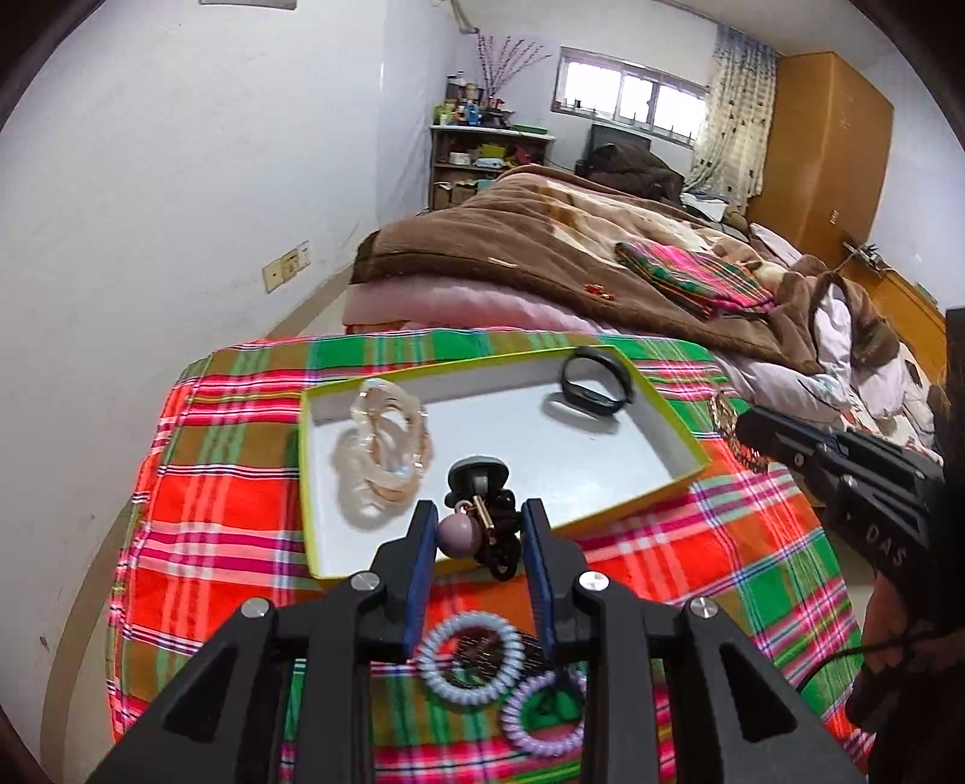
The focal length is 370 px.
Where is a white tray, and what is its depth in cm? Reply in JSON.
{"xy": [594, 472], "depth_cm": 26.4}
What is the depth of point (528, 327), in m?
0.488
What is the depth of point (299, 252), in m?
1.092
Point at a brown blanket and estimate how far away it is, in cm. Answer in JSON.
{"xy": [541, 232], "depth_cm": 63.1}
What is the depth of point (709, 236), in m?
1.246
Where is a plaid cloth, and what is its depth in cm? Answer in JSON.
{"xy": [212, 510], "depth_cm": 20.4}
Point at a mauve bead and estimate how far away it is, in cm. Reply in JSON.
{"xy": [457, 537], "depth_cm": 10.8}
